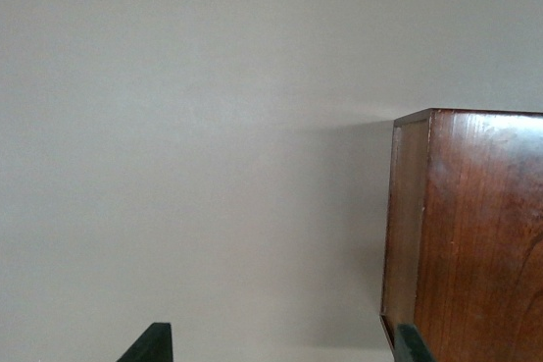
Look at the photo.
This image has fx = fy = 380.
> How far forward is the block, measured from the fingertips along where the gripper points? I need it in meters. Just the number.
0.273
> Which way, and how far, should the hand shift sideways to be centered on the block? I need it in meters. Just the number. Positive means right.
0.235
